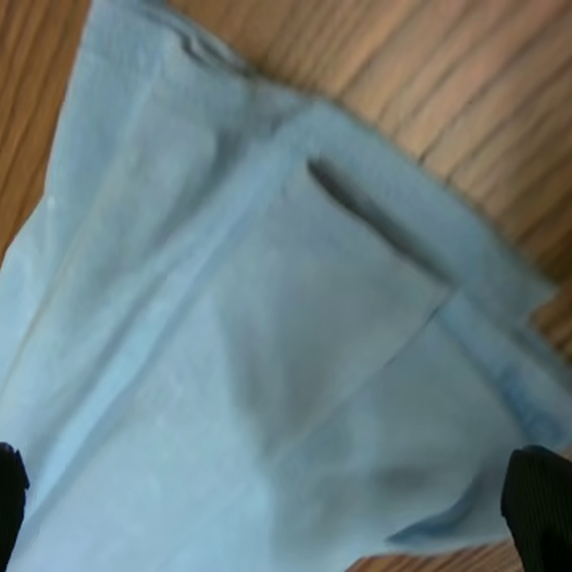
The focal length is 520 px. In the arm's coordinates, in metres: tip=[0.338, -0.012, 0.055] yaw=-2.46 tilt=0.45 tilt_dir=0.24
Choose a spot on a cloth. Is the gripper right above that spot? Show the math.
Cloth: pixel (259, 367)
Going straight down, the gripper lands at: (353, 355)
Gap right in the picture ≈ -0.030 m
Gap up in the picture ≈ -0.010 m
Picture right, in the arm's axes = (cos(yaw), sin(yaw)) = (cos(-2.46), sin(-2.46)) = (-0.777, -0.630)
Picture up, in the arm's axes = (-sin(yaw), cos(yaw)) = (0.630, -0.777)
Move = gap right × picture right + gap up × picture up = -0.030 × (-0.777, -0.630) + (-0.010) × (0.630, -0.777) = (0.017, 0.027) m
Goal = tip + move = (0.338, -0.012) + (0.017, 0.027) = (0.355, 0.015) m
Distance to move = √(0.017² + 0.027²) = 0.032 m
Lined up (within 0.02 m)? 0.032 ≥ 0.02, so no
